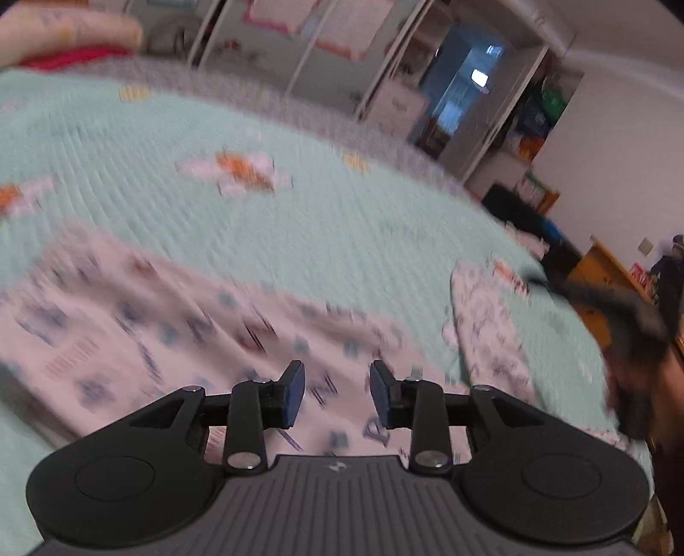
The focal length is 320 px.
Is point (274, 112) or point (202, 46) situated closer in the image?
point (274, 112)

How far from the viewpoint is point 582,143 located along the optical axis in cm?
170.1

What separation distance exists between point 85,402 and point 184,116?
2.024 feet

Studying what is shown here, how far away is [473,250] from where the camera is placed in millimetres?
650

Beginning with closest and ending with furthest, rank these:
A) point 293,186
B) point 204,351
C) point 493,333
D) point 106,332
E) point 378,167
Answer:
point 106,332
point 204,351
point 493,333
point 293,186
point 378,167

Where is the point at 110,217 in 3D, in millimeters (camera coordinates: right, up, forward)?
(-219, 71, 245)

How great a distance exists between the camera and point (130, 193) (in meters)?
0.284

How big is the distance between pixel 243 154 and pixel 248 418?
20.14 inches

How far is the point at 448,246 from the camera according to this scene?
0.590 m

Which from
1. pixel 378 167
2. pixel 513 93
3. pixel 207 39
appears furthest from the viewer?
pixel 513 93

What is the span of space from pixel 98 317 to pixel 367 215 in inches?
17.01

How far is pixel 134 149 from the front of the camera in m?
0.355

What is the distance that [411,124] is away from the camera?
225.4 centimetres

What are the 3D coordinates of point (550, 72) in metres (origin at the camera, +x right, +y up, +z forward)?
(1.993, 2.032, 1.945)

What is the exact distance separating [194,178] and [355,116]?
7.313 ft

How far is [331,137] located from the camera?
0.905 m

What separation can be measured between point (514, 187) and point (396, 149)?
1.486 metres

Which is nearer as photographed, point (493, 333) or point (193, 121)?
point (493, 333)

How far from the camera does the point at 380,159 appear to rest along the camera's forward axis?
94.6cm

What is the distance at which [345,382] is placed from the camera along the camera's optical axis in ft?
0.713

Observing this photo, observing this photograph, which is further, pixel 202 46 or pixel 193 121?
pixel 202 46

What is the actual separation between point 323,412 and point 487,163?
3.129 metres

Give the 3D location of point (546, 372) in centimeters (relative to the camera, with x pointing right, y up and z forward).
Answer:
(31.9, -12.5, 40.0)
